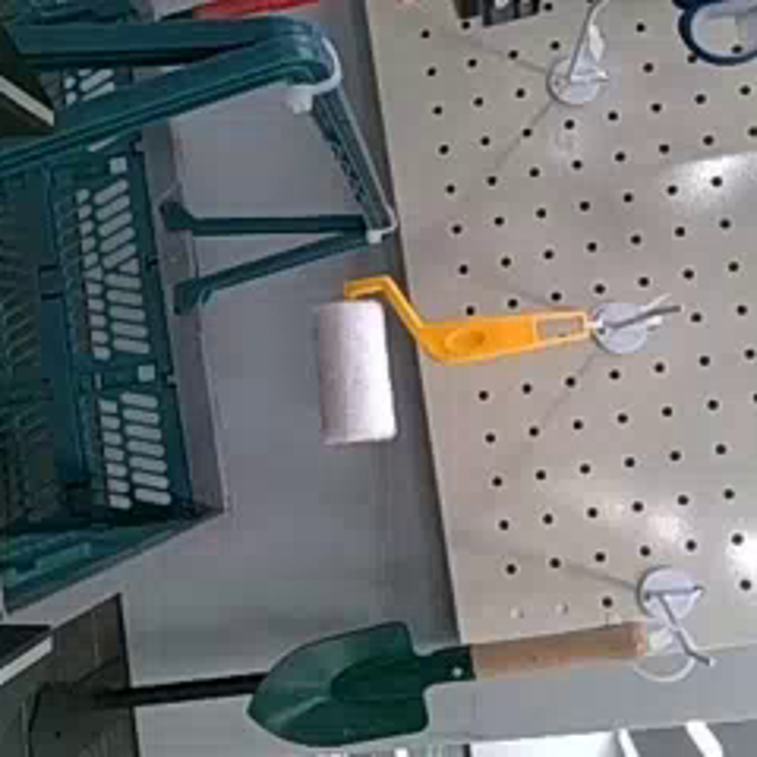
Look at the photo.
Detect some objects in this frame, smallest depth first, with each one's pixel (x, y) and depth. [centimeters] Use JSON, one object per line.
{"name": "metal pegboard hook", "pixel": [667, 597], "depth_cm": 43.3}
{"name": "metal pegboard hook", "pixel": [619, 329], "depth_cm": 44.6}
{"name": "metal pegboard hook", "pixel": [578, 77], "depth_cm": 46.2}

